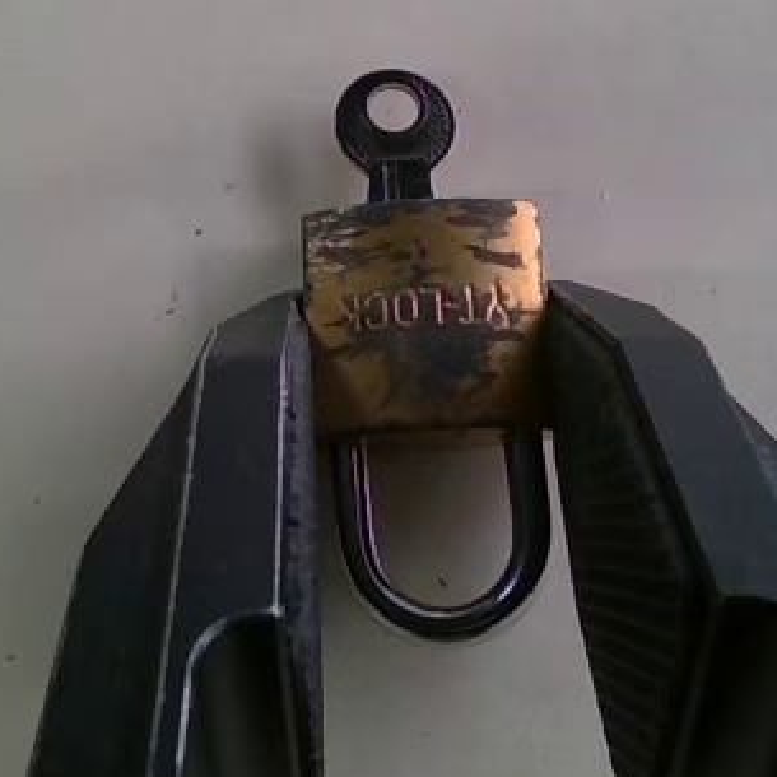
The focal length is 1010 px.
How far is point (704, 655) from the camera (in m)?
0.062
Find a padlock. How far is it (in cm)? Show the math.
Pixel: (426, 291)
Edge pixels: (419, 76), (432, 637)
Span in pixels = sqrt((432 - 419)^2 + (637 - 76)^2) = 561 px
Real span ≈ 5.6 cm
Distance = focal length * real span / span in pixels = 1010 * 5.6 / 561 = 10.1 cm
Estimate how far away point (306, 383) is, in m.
0.088
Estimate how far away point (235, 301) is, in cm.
11.0
